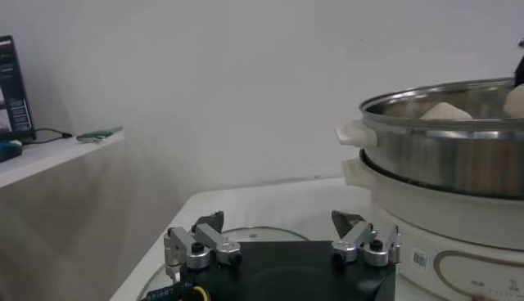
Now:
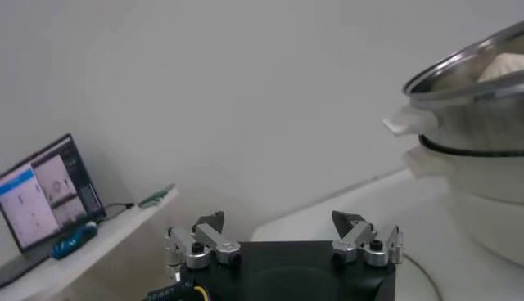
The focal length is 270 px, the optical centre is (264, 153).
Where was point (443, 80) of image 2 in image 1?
[394, 108]
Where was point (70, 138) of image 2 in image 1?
[10, 42]
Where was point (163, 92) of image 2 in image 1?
[135, 30]
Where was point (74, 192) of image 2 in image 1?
[2, 102]
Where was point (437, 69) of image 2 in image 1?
[393, 97]
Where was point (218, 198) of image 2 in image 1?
[163, 154]
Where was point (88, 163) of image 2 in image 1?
[27, 76]
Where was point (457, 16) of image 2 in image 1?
[426, 57]
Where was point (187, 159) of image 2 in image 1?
[142, 106]
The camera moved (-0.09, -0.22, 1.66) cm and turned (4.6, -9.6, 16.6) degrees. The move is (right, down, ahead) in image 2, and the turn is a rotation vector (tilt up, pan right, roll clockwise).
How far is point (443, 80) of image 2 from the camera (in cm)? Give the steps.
Match in image 1: (394, 108)
Lens distortion: small
Corrected for the turn = (394, 108) rotated by (-4.6, 9.6, -16.6) degrees = (434, 82)
Parallax in x = 434 - 443 = -9 px, too small to triangulate
Depth ~ 38.2 cm
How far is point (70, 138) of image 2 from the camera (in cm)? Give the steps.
Match in image 1: (10, 42)
Lens distortion: small
Corrected for the turn = (10, 42) rotated by (-4.6, 9.6, -16.6) degrees = (73, 138)
Parallax in x = 73 - 70 = 3 px, too small to triangulate
Depth ~ 71.7 cm
